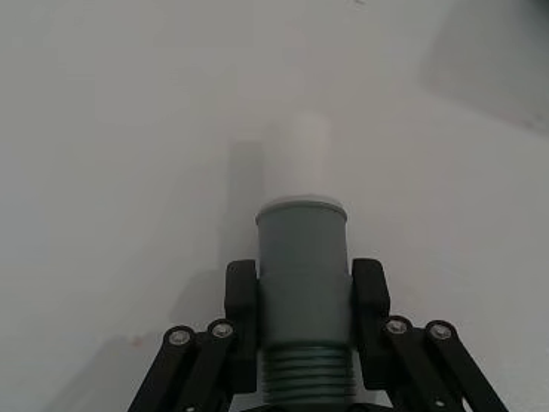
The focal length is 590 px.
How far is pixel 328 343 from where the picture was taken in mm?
145

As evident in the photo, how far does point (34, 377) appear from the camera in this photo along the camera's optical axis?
5.85 inches

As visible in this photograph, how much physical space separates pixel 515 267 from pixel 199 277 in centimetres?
9.2

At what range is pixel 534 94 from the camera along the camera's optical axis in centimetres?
19.4

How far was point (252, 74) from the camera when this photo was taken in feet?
0.60

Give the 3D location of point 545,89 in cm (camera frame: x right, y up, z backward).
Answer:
(9.1, 3.9, -19.5)

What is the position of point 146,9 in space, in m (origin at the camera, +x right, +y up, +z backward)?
(-0.042, 0.065, -0.194)

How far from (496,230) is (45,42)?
0.15 meters

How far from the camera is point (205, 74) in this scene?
184mm

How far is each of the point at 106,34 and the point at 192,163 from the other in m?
0.06

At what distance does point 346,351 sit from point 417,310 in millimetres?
27

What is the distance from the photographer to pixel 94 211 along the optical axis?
0.549 feet

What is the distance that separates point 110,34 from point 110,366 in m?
0.11

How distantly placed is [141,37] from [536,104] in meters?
0.13

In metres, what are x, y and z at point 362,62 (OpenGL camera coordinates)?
(0.028, 0.046, -0.187)

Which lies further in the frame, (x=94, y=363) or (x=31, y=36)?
(x=31, y=36)

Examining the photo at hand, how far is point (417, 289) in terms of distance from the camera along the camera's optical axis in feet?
0.53

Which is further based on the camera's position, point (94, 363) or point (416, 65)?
point (416, 65)

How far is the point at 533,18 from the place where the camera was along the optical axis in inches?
8.13

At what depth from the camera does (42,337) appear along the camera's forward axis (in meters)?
0.15
